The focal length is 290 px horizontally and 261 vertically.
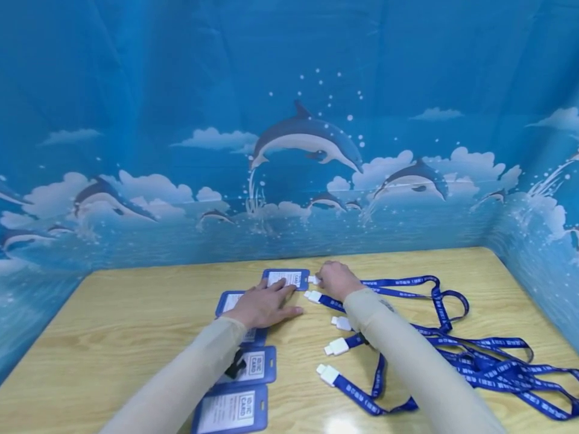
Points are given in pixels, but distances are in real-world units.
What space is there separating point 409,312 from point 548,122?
46.3 cm

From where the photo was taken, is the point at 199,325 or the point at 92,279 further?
the point at 92,279

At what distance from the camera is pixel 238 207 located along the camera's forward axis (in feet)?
1.926

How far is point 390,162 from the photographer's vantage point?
0.505m

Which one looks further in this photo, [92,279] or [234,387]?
[92,279]

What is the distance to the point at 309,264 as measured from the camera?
27.75 inches

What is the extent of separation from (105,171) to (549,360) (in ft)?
2.850

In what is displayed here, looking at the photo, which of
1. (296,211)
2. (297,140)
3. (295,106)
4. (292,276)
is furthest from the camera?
(292,276)

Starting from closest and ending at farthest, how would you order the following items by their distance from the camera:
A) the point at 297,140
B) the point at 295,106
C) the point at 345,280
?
the point at 295,106 < the point at 297,140 < the point at 345,280

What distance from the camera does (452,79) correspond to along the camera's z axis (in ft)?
1.313

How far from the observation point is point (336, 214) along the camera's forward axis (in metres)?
0.597

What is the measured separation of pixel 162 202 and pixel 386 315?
1.490 ft

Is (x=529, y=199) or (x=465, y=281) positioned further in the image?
(x=465, y=281)

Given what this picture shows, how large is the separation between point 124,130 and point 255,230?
304 mm

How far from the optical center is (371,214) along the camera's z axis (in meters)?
0.599

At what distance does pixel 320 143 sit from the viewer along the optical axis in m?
0.481

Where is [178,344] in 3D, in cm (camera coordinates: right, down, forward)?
(-20.7, 26.7, 57.1)

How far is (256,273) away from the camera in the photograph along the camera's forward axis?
70.6cm

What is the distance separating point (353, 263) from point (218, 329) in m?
0.367

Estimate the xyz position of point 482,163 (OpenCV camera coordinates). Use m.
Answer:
(0.365, -0.112, 0.499)

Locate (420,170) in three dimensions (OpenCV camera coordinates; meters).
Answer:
(0.250, -0.098, 0.522)

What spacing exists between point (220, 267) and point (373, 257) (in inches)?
14.99

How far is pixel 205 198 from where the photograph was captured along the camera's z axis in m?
0.565
